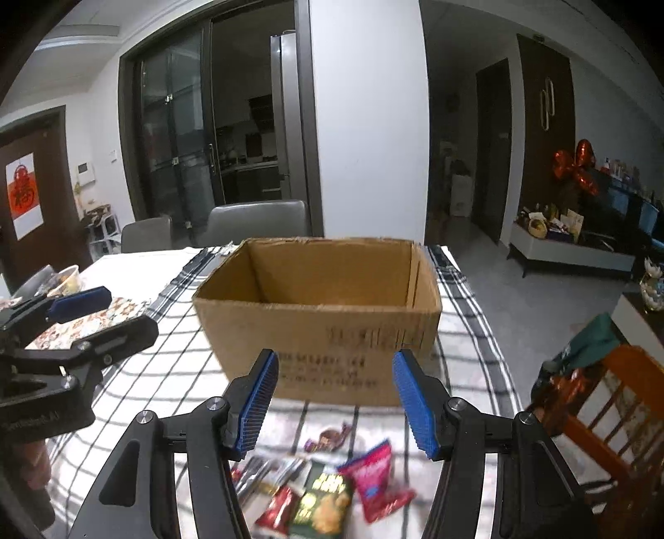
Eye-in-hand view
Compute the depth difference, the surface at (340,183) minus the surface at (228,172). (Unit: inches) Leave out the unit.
-67.8
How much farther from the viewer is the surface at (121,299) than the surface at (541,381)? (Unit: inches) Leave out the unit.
6.6
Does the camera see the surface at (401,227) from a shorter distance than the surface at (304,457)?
No.
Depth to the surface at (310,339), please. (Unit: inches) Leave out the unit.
8.7
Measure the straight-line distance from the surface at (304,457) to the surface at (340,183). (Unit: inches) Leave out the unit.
52.5
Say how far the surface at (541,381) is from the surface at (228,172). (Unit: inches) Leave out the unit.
146.5
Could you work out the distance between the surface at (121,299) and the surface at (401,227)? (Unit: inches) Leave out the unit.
54.1
